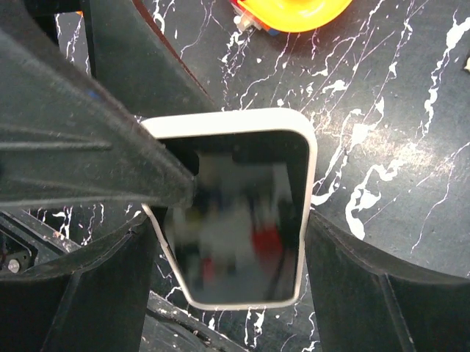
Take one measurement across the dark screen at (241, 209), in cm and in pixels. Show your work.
Real size ≈ 7.3 cm
Edges: (145, 209), (309, 209)
Apparent size = 309 - 145 = 164 px
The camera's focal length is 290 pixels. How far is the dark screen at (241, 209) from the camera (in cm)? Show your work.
Depth = focal length × real size / apparent size = 290 × 7.3 / 164 = 12.9 cm
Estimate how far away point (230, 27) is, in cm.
29.7
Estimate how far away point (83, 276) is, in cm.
7.1
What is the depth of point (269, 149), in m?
0.105
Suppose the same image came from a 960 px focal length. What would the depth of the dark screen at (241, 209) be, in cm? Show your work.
Depth = focal length × real size / apparent size = 960 × 7.3 / 164 = 42.7 cm
